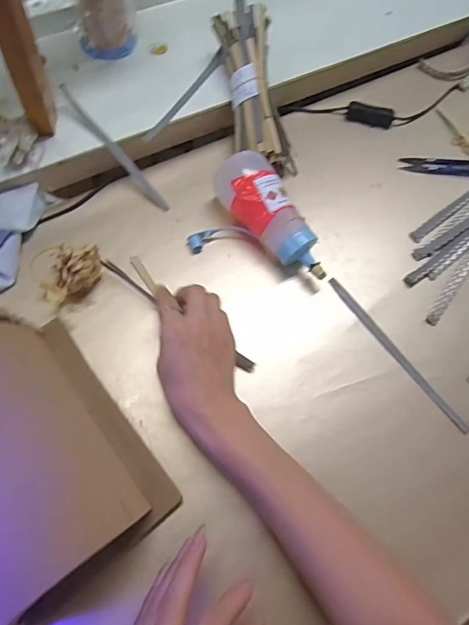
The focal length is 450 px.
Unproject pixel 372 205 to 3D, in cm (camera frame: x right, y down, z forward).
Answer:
(16.4, -12.8, 53.8)

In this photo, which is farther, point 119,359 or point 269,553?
point 119,359

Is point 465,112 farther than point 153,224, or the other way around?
point 465,112

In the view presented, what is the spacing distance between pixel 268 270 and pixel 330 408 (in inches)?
6.26

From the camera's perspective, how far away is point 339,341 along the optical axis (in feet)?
1.54

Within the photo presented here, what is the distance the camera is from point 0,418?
0.33 m

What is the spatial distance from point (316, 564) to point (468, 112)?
0.57 meters

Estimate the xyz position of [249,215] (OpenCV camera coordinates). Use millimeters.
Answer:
(16, -103, 473)

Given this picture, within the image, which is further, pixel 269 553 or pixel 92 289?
pixel 92 289

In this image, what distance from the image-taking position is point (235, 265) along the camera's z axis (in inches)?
19.37

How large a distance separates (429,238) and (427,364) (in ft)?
0.48

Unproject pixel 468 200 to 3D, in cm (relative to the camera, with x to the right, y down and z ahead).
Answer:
(27.9, -13.5, 54.4)

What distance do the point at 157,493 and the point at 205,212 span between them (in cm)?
29.5

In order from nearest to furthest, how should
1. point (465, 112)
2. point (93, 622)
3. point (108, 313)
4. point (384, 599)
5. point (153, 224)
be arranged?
point (384, 599), point (93, 622), point (108, 313), point (153, 224), point (465, 112)

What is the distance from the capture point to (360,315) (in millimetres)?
477

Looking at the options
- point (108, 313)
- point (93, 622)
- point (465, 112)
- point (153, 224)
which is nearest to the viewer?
point (93, 622)

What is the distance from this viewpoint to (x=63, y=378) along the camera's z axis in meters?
0.39

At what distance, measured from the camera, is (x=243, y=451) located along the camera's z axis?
0.38 metres

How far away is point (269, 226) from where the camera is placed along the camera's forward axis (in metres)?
0.46

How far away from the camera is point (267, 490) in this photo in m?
0.37

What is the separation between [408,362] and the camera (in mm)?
459

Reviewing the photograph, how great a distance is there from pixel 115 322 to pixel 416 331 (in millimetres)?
309

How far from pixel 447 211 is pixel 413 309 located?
139 millimetres
